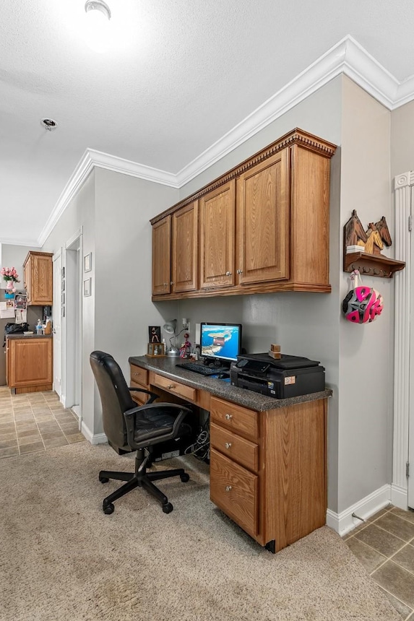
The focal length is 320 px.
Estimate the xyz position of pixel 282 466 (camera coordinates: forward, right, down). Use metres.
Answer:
(1.65, 0.40, 0.83)

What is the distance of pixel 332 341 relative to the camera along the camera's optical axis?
1858 mm

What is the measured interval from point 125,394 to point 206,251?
128cm

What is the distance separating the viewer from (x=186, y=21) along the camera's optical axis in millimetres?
1736

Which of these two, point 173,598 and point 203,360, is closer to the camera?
point 173,598

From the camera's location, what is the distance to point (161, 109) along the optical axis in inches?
96.9

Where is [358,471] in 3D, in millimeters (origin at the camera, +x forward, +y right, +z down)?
(1932, 930, 1000)

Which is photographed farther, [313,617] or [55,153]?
[55,153]

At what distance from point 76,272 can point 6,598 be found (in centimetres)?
344

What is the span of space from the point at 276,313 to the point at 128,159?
2.19 meters

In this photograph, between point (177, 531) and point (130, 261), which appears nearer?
point (177, 531)

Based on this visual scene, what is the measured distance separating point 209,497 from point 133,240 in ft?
8.09

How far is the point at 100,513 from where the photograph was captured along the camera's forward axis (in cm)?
196

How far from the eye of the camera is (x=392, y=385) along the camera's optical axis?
215cm

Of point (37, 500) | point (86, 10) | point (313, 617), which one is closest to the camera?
point (313, 617)

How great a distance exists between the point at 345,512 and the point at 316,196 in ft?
6.12

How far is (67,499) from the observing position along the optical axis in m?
2.12

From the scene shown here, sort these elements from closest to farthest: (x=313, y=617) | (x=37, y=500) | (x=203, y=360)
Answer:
(x=313, y=617), (x=37, y=500), (x=203, y=360)

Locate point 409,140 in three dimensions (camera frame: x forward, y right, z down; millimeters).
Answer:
(2124, 1301, -1091)

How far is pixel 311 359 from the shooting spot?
6.45 ft

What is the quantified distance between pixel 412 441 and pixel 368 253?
4.15 feet

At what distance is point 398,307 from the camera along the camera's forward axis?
7.00ft

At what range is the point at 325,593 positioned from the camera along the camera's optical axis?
4.58 ft
